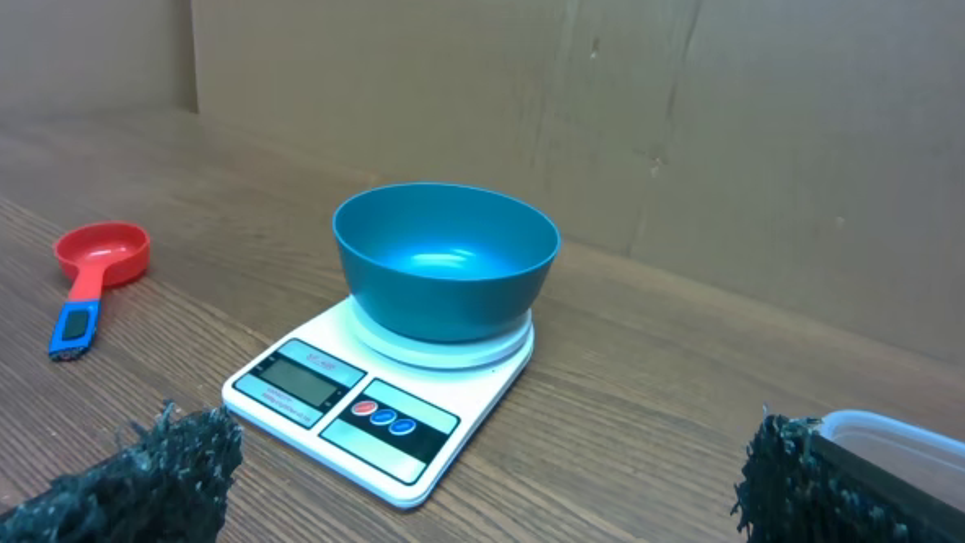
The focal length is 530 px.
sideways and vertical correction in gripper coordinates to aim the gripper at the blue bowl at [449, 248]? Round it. left 5cm and down 13cm
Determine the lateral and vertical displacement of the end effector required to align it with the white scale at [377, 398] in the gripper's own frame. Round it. left 8cm and down 16cm
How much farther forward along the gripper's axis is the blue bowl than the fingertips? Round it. 36cm
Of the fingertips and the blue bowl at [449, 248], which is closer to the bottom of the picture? the fingertips
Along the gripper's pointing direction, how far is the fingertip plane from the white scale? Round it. 19cm
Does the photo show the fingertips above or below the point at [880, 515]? above
